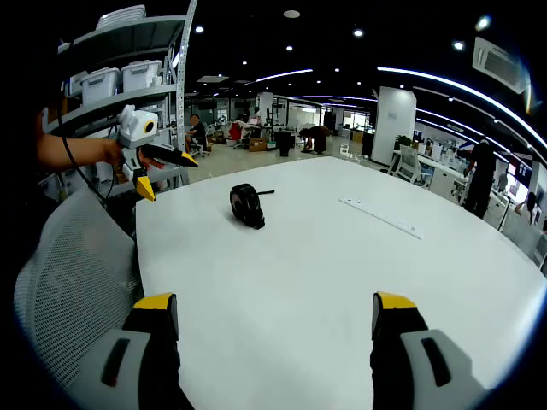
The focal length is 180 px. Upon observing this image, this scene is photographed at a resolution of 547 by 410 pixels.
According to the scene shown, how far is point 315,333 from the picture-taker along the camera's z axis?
198 mm

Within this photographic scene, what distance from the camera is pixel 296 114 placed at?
5.495m

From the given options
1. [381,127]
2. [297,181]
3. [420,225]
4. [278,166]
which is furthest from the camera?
[381,127]

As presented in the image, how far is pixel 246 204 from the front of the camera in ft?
1.295

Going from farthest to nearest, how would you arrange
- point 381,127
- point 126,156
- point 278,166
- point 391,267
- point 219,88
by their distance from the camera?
point 219,88
point 381,127
point 278,166
point 391,267
point 126,156

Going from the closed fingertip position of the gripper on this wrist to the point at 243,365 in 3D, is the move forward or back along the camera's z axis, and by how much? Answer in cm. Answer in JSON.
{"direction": "forward", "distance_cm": 3.0}

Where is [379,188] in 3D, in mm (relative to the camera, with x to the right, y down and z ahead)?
(447, -98, 693)

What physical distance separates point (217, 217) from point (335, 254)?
0.298 meters

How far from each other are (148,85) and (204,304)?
1.299 meters

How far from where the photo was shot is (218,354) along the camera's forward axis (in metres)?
0.164

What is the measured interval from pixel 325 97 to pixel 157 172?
20.564 feet

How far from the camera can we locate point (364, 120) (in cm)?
505.6

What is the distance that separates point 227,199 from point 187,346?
1.419 feet

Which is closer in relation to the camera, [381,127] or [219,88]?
[381,127]

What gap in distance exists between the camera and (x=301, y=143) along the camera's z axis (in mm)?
5419

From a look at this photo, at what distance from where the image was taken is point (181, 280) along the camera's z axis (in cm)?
26.4

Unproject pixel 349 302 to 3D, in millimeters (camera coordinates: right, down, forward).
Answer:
(113, 143, 240)

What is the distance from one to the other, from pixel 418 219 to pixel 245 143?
5359mm

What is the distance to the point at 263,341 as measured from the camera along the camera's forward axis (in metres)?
0.188

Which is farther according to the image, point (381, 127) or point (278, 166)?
point (381, 127)

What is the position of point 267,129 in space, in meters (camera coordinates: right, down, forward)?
(-0.255, -2.534, 5.220)

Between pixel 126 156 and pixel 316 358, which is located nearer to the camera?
pixel 316 358

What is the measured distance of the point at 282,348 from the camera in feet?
0.592

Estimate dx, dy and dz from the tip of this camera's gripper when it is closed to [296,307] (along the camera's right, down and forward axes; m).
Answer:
(0.025, 0.080, 0.111)

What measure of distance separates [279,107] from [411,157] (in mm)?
4752

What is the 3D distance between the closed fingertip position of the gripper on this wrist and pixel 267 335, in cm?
12.4

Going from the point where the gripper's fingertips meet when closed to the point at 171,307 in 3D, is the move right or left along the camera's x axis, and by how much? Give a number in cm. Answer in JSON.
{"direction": "left", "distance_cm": 6.7}
